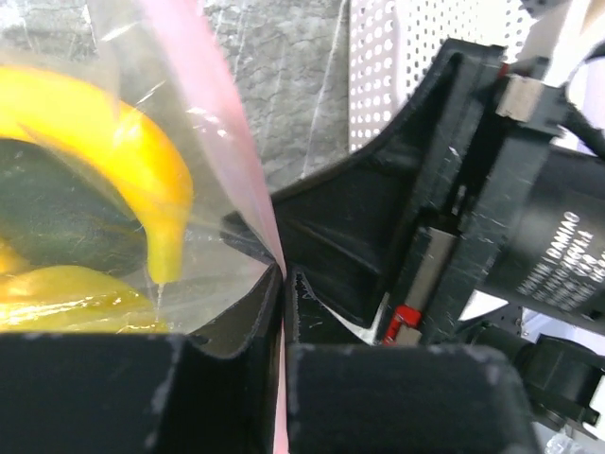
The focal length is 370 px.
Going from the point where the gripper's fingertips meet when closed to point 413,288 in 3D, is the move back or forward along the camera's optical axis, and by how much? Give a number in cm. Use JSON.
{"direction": "back", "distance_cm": 3.0}

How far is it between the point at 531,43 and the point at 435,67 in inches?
1.50

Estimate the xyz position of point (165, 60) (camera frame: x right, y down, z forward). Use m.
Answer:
(-0.088, -0.110, 0.239)

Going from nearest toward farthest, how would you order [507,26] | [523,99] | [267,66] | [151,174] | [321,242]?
[523,99]
[321,242]
[151,174]
[267,66]
[507,26]

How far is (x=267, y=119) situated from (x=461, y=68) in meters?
0.202

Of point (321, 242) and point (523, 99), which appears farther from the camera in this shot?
point (321, 242)

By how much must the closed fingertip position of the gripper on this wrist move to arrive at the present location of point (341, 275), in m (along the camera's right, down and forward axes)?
(0.022, 0.001, 0.000)

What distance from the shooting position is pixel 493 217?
0.330 ft

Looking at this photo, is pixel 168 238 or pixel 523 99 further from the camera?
pixel 168 238

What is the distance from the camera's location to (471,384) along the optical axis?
0.031m

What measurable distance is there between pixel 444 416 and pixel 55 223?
0.817 feet

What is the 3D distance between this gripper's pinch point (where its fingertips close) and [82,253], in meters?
0.153

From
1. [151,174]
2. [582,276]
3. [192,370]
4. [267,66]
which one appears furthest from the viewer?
[267,66]

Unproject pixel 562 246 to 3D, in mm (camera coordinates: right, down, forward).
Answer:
(75, 5, 105)

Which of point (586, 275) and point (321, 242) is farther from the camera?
point (321, 242)

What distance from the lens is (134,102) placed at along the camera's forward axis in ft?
0.776

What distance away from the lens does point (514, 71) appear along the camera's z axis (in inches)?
4.13

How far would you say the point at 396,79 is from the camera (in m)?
0.236

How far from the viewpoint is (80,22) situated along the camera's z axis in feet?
0.704

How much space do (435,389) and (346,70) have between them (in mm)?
320

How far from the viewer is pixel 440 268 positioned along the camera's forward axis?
114mm

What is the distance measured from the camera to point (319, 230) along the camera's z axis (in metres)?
0.146

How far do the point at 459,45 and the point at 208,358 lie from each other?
0.101 m

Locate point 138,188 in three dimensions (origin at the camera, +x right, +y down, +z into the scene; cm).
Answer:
(-7.6, -1.9, 17.3)

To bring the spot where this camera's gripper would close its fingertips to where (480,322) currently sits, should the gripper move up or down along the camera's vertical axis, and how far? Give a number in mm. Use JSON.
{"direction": "down", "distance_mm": 102}

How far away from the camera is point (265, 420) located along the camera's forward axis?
71 millimetres
